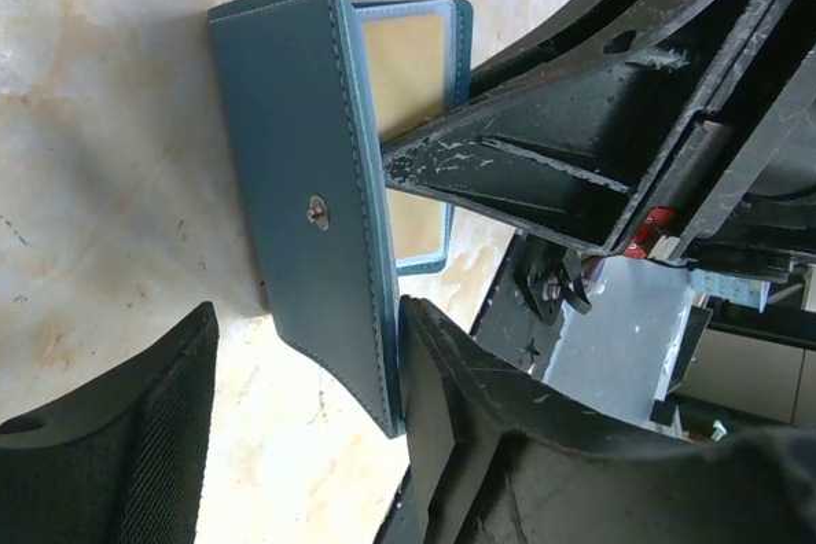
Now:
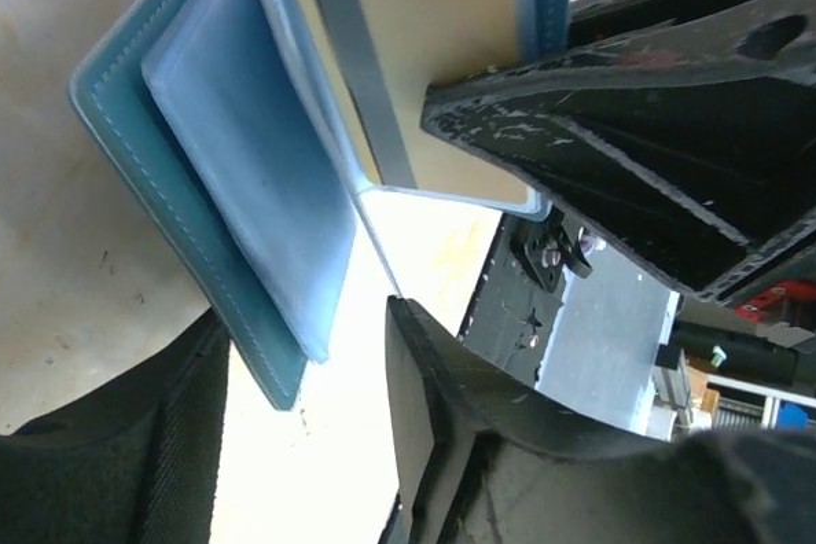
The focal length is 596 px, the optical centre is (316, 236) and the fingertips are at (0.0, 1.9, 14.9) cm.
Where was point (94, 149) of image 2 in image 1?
[181, 135]
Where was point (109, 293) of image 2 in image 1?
[180, 256]
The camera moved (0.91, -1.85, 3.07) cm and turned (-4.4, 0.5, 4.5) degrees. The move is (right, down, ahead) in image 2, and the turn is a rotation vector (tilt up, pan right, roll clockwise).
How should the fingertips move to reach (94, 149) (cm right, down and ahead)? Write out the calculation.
In image 1: (181, 135)
Lens distortion: small
With the camera's turn undone = (181, 135) rotated by (4.4, -0.5, -4.5) degrees = (164, 98)
Parallax in x = 164 - 94 = 70 px
Pixels from centre = 164 - 316 = -152 px
Depth = (focal length * move right - pixels from centre * move ahead) / parallax = (596 * 0.91 - (-152) * 3.07) / 70 = (542.36 - (-466.64)) / 70 = 1009 / 70 = 14.4 cm
Right of the camera = (x - centre x) * depth / focal length = (94 - 316) * 14.4 / 596 = -5.4 cm
Down from the camera = (y - centre y) * depth / focal length = (149 - 236) * 14.4 / 596 = -2.1 cm
Offset = (right, down, depth) - fingertips = (-5.4, -2.1, 14.4) - (0.0, 1.9, 14.9) = (-5.4, -4.0, -0.5) cm
Would closing now pinch that exact spot? no
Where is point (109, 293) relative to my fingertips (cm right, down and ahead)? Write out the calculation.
In image 1: (180, 256)
Lens distortion: small
With the camera's turn undone = (180, 256) rotated by (4.4, -0.5, -4.5) degrees = (175, 221)
Parallax in y = 221 - 293 = -72 px
Pixels from centre = 221 - 236 = -15 px
Depth = (focal length * move down - pixels from centre * move ahead) / parallax = (596 * (-1.85) - (-15) * 3.07) / (-72) = (-1102.6 - (-46.05)) / (-72) = -1056.55 / (-72) = 14.7 cm
Right of the camera = (x - centre x) * depth / focal length = (109 - 316) * 14.7 / 596 = -5.1 cm
Down from the camera = (y - centre y) * depth / focal length = (293 - 236) * 14.7 / 596 = 1.4 cm
Offset = (right, down, depth) - fingertips = (-5.1, 1.4, 14.7) - (0.0, 1.9, 14.9) = (-5.1, -0.5, -0.2) cm
Would closing now pinch that exact spot? no
